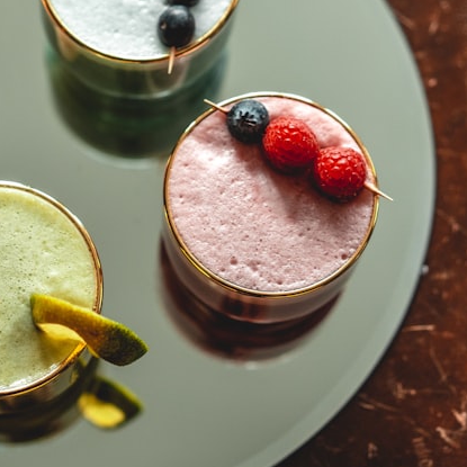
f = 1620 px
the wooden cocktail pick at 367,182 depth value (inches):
23.6
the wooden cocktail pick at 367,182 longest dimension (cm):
7.7
